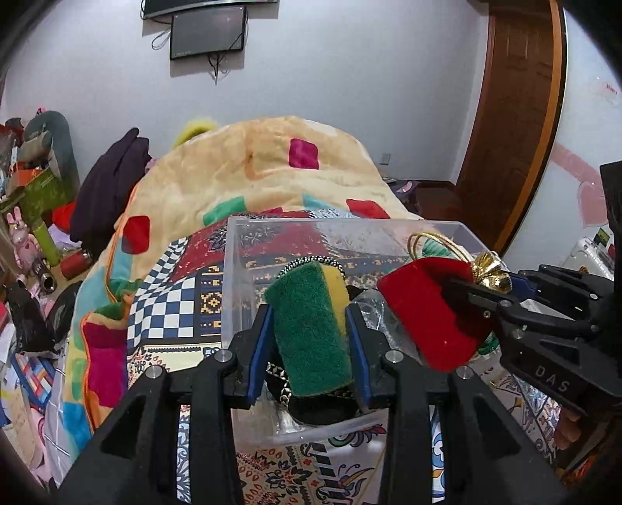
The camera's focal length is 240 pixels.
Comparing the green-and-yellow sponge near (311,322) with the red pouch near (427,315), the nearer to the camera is the green-and-yellow sponge.
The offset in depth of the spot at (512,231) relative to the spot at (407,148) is -723 millimeters.
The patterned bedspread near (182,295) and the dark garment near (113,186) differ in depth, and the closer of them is the patterned bedspread.
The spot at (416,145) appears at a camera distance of 1660 millimeters.
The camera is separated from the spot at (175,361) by 155 millimeters.
